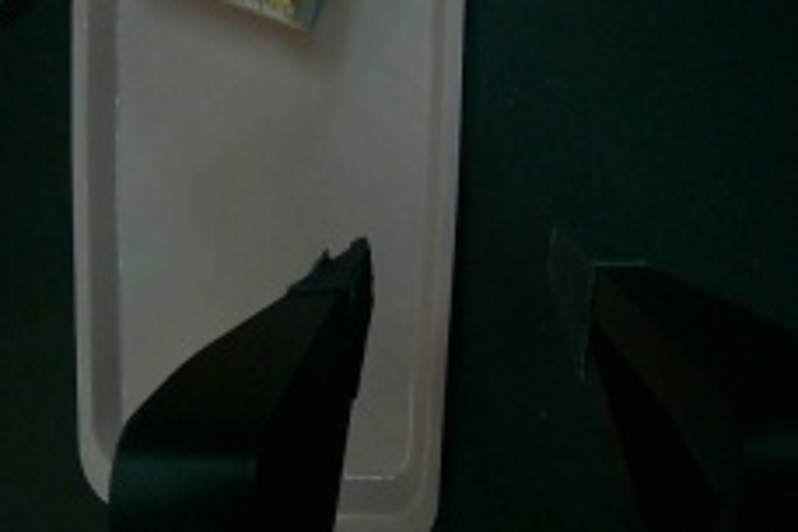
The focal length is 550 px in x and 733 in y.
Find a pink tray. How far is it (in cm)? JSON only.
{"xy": [236, 169], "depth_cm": 23.4}
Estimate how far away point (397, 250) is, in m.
0.231
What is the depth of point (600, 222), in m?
0.234
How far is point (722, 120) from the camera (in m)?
0.227
